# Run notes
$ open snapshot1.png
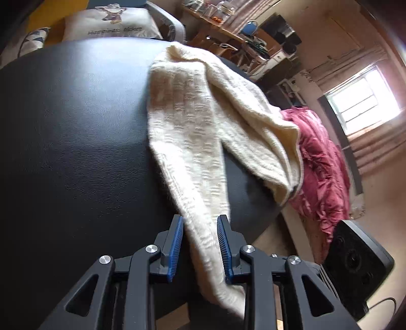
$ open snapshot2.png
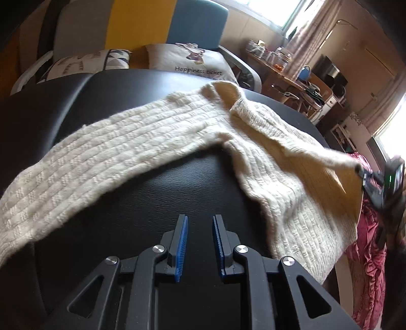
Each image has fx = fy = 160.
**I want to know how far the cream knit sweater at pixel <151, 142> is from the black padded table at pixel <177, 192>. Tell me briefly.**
About 7.1 cm apart.

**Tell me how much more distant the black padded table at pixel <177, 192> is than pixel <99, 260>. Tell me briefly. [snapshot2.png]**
Estimated 6.6 cm.

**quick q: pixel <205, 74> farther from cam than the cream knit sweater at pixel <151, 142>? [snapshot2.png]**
Yes

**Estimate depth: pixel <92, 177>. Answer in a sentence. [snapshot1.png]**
I'd estimate 13.7 cm.

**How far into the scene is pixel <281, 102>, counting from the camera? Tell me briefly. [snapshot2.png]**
Looks like 111.7 cm.

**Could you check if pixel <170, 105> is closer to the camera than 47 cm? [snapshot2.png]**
Yes

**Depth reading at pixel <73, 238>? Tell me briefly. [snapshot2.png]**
Looks like 11.5 cm.

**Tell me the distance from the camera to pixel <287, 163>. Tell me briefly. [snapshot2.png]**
25.8 cm from the camera.

